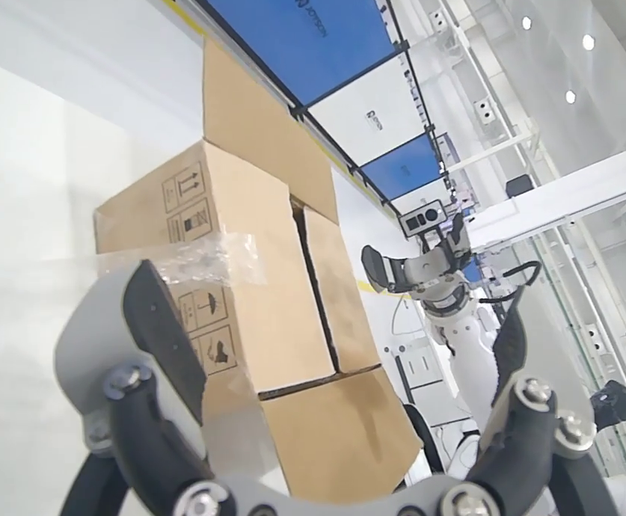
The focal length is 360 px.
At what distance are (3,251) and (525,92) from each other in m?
7.714

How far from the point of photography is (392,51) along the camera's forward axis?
3.012 meters

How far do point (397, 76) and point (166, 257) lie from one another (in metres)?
3.508

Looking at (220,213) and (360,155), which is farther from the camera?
(360,155)

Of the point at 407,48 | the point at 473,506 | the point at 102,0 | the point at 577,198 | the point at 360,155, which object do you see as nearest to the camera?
the point at 473,506

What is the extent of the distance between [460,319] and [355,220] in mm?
3460

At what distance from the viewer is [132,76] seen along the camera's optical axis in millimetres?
1569

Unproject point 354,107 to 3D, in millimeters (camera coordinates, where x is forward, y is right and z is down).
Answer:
(3494, 410, -1466)

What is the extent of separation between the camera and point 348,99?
11.037 feet

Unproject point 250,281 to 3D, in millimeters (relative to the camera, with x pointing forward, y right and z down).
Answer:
(307, -52, 20)

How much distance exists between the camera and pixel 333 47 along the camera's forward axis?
9.304 ft

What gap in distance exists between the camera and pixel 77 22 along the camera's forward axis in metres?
1.396

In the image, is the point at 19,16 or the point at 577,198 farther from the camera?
the point at 577,198

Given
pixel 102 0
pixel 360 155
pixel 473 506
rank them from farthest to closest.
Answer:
pixel 360 155 → pixel 102 0 → pixel 473 506

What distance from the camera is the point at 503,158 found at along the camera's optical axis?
257.46 inches

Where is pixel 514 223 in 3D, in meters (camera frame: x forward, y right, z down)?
(5.797, 3.392, -0.577)

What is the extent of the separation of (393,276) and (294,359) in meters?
0.183

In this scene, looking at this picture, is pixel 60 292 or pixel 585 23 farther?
pixel 585 23

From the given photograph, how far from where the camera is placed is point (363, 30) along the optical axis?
275.3 centimetres

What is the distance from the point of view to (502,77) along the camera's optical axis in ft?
20.448

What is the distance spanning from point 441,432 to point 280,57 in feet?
11.034

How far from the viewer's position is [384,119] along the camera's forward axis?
3752mm

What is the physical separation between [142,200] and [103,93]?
133.8 cm
